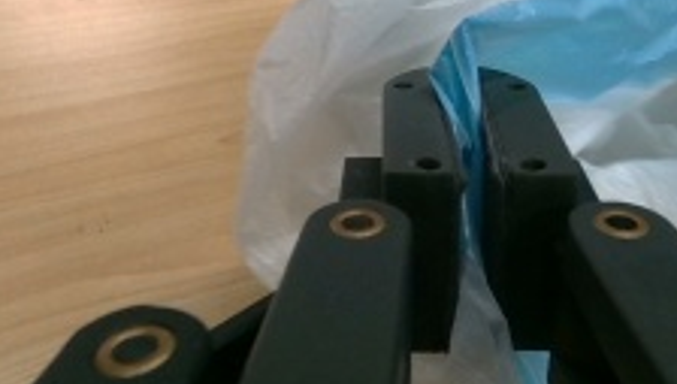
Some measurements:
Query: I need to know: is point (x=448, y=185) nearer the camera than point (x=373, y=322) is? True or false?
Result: false
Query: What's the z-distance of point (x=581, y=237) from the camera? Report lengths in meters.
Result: 0.069 m
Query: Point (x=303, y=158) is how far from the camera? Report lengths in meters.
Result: 0.157 m
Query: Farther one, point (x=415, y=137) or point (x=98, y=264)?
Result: point (x=98, y=264)
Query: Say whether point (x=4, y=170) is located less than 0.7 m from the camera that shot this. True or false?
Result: true
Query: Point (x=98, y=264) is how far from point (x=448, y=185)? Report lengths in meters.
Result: 0.249 m
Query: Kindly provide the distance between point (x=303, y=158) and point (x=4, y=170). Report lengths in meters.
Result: 0.216 m
